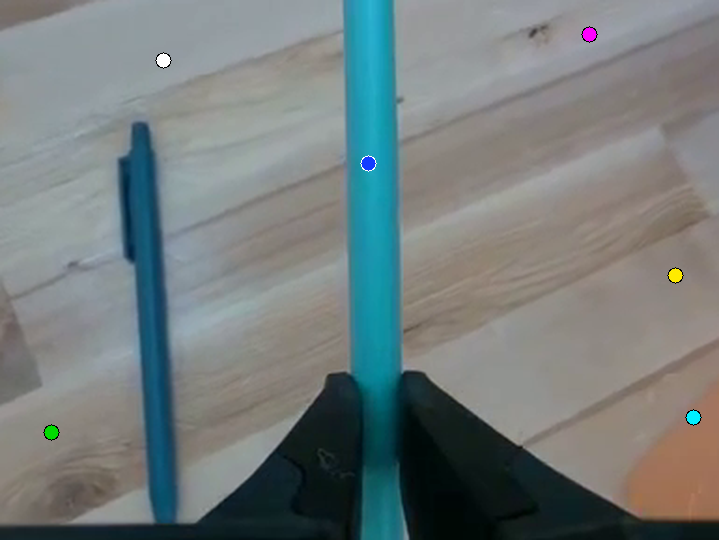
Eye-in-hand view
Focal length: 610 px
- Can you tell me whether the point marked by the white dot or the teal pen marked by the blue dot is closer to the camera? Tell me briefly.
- Closer: the teal pen marked by the blue dot
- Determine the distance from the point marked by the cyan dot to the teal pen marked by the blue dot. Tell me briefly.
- I'd say 19.5 centimetres.
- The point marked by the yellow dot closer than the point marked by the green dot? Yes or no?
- No.
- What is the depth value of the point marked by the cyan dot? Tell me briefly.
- 23.4 centimetres.
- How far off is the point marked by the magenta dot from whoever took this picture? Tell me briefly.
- Around 27.1 centimetres.
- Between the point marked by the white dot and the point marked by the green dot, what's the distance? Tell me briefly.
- It's about 14.2 centimetres.
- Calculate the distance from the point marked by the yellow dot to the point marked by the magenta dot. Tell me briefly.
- Somewhere around 11.0 centimetres.
